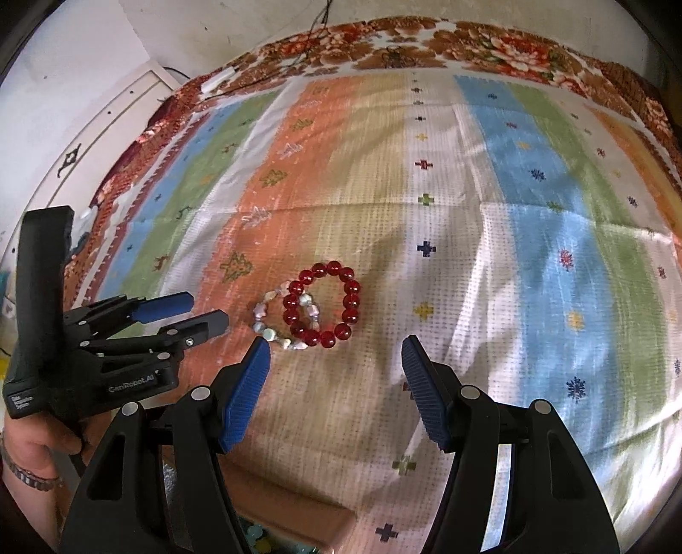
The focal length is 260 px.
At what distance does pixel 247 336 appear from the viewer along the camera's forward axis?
8.62 inches

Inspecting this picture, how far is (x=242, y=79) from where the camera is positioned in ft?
2.013

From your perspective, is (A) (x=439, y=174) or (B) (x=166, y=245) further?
(B) (x=166, y=245)

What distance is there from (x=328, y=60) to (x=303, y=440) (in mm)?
787

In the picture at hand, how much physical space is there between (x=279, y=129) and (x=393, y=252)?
1.045ft

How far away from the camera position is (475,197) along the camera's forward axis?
0.746ft

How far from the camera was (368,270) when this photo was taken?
22.2cm

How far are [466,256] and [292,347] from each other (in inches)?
6.42

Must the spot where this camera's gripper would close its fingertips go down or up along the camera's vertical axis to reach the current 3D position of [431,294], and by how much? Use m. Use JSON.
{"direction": "up", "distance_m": 0.025}

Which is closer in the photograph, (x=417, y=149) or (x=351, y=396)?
(x=351, y=396)

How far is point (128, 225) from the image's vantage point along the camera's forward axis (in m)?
0.390

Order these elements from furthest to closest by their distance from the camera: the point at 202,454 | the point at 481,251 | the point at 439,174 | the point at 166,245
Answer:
the point at 166,245 > the point at 439,174 > the point at 481,251 > the point at 202,454

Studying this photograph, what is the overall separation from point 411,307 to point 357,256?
67 millimetres

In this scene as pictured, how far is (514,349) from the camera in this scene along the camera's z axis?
0.526 feet

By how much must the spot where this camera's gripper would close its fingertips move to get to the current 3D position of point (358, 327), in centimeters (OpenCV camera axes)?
(1.3, 0.0, 7.2)

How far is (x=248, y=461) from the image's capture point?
165 mm

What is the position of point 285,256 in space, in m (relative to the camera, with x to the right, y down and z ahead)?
(-0.054, -0.023, 0.254)

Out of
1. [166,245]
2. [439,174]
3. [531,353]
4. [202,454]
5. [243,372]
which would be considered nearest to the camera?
[202,454]

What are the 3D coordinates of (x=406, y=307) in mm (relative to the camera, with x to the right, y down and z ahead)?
(52, 22, 198)

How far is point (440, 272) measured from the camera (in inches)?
7.99

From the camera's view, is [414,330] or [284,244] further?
[284,244]

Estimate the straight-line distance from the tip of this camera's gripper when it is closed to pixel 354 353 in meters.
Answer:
0.067

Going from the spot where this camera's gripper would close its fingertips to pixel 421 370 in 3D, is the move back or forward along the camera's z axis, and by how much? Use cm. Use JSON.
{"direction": "back", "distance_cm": 3.4}

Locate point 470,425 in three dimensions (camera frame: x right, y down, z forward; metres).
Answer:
(0.038, 0.042, 0.061)

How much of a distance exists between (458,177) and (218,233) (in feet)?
0.935

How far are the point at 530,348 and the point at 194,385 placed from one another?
0.292 m

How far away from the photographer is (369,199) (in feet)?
0.852
